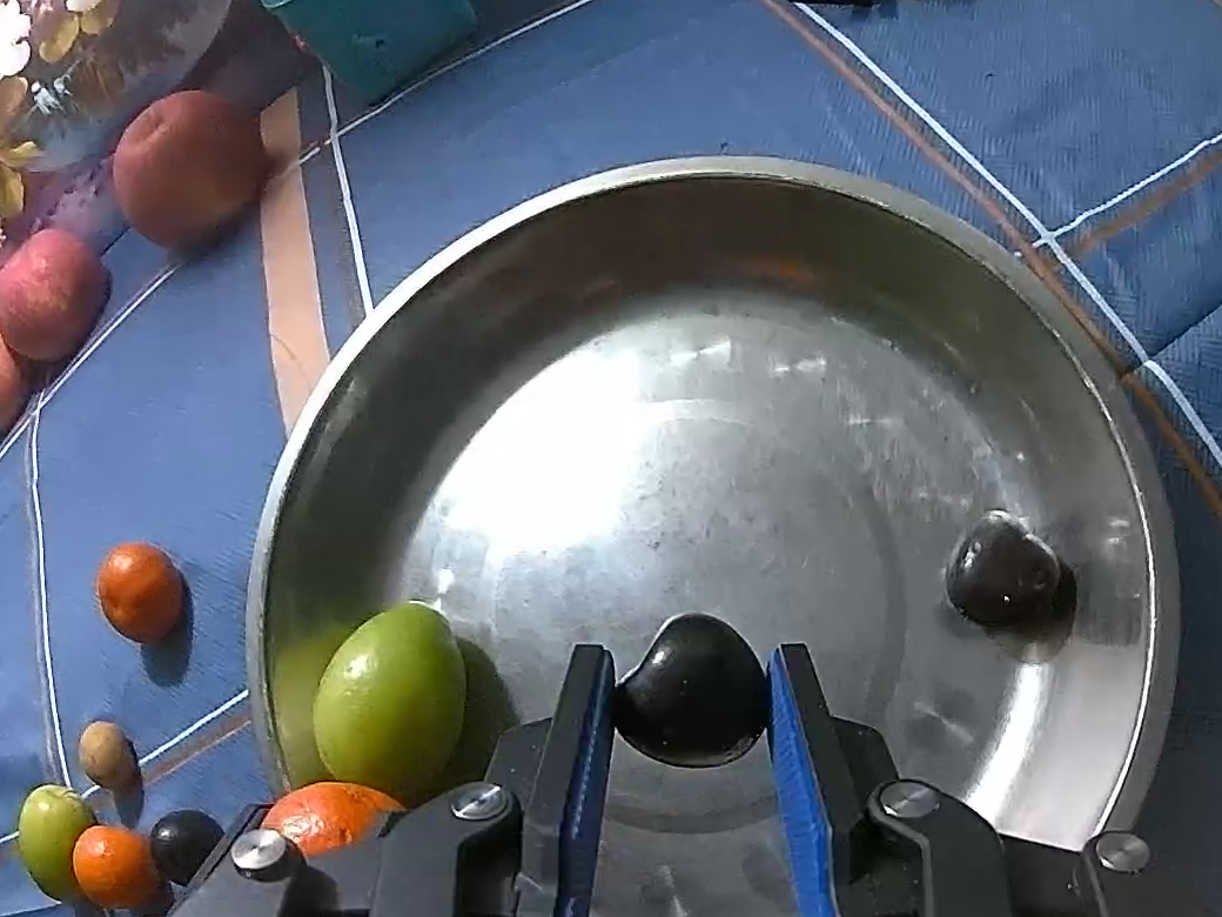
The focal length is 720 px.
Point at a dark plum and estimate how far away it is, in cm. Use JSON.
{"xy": [692, 703], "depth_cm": 11.4}
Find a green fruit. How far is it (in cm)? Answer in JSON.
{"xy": [389, 703], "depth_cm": 15.9}
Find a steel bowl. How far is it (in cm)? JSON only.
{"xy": [921, 227], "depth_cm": 16.6}
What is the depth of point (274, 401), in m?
0.236
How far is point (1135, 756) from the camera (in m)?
0.119
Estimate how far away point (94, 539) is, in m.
0.247
